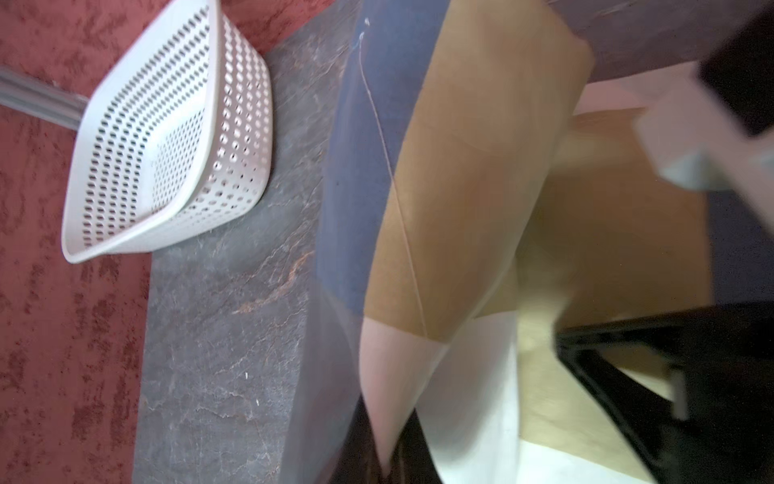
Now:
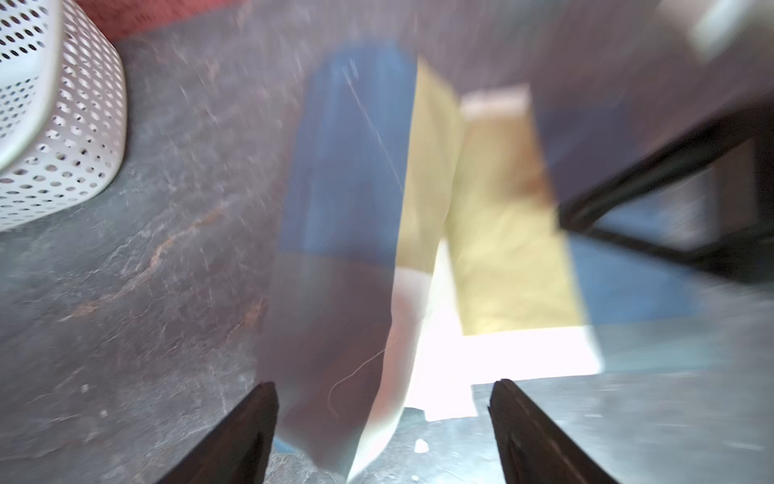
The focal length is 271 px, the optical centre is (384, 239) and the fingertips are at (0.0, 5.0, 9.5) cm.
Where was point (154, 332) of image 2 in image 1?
[290, 344]
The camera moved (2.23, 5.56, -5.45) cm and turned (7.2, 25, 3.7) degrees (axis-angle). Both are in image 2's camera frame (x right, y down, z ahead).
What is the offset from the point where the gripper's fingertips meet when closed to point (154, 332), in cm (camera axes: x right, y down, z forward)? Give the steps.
Match in image 1: (290, 344)
Lens distortion: small
With the camera's turn undone = (290, 344) rotated by (-7.2, -25, -3.7) degrees = (118, 442)
Parallax in y = 442 − 332 = 110 px
Pixels from centre = 442 − 239 = 203 px
Depth = (focal length × move down − pixels from centre × move ahead) ÷ parallax = (271 × 5.56 − 203 × (-5.45)) ÷ 110 = (1506.76 − (-1106.35)) ÷ 110 = 2613.11 ÷ 110 = 23.8 cm
Right of the camera ≈ -20.3 cm
Down from the camera ≈ 7.7 cm
Offset = (right, down, depth) − fingertips = (-20.3, 7.7, 23.8) − (0.0, 5.0, 9.5) = (-20.3, 2.7, 14.3) cm
Between the fingers? no
